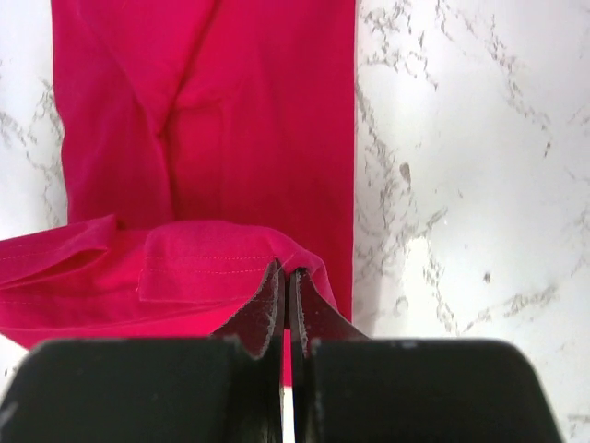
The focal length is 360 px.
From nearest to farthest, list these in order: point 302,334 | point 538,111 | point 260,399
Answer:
point 260,399, point 302,334, point 538,111

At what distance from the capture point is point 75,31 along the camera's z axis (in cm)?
28.9

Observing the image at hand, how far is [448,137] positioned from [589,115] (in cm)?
8.8

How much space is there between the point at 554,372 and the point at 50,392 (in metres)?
0.32

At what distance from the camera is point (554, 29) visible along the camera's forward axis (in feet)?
0.77

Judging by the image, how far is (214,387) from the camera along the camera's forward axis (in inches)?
1.25

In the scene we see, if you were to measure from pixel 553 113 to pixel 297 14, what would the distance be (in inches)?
7.38

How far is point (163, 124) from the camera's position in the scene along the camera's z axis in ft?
0.91

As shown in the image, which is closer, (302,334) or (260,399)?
(260,399)

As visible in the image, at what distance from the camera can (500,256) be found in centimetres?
25.3

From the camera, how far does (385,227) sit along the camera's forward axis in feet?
0.87

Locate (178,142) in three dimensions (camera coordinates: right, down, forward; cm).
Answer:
(-8.9, -6.2, 27.9)

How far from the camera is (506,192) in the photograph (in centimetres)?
24.8

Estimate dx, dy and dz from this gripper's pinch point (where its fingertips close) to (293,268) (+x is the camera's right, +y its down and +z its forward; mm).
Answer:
(2, -3, -10)

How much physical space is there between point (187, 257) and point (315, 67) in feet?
0.54

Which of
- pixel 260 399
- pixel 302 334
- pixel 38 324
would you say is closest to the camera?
pixel 260 399

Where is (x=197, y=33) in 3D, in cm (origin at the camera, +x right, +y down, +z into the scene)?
(-7.0, -13.9, 26.3)

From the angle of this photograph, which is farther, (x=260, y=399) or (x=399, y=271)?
(x=399, y=271)

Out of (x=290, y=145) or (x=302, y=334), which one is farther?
(x=290, y=145)

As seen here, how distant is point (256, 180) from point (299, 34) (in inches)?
4.25

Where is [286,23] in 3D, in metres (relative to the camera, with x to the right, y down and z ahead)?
(-0.005, -0.142, 0.256)

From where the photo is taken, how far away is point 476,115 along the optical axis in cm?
24.7

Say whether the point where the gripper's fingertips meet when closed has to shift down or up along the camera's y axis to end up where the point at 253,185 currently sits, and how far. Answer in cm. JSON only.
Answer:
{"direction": "up", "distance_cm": 4.9}

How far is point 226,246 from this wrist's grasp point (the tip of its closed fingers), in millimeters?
35

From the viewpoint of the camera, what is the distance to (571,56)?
233 millimetres

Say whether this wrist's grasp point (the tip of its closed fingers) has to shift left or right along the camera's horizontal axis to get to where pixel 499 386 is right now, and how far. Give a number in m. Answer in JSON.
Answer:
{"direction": "right", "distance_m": 0.020}

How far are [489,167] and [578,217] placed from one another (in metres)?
0.07
